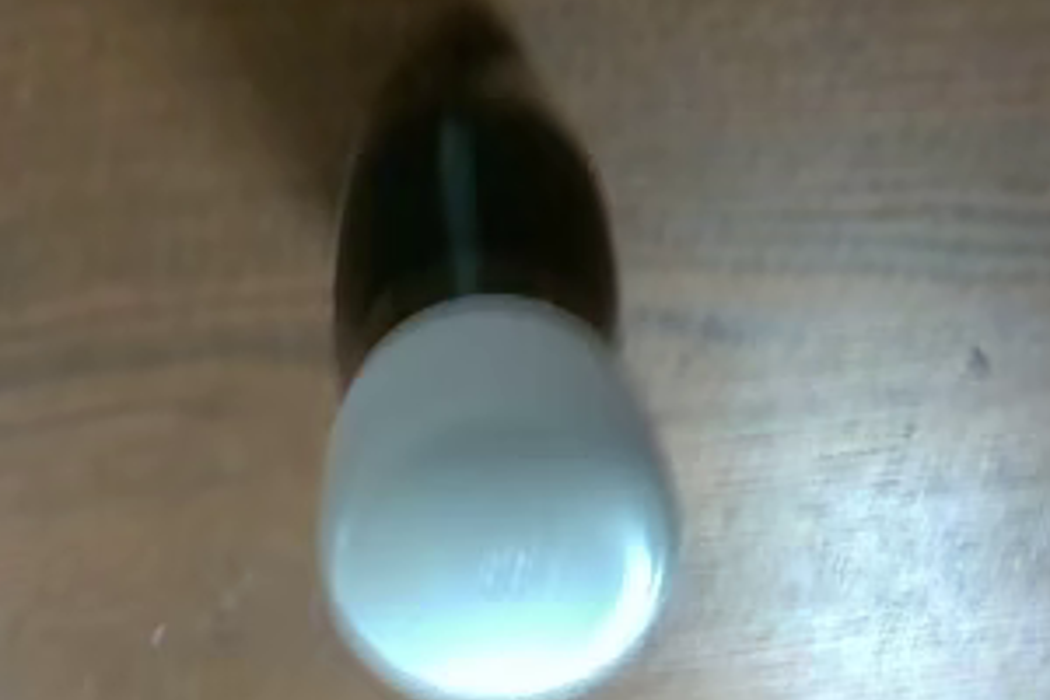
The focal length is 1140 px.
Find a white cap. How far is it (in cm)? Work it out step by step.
Location: (495, 505)
Endpoints: (323, 504), (670, 504)
Size in the image = 670 - 323 = 347 px
True size: about 2.8 cm
Depth = focal length * true size / size in the image = 1140 * 2.8 / 347 = 9.2 cm
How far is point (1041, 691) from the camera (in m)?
0.237
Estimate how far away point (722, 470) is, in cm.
21.6
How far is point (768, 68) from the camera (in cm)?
19.0
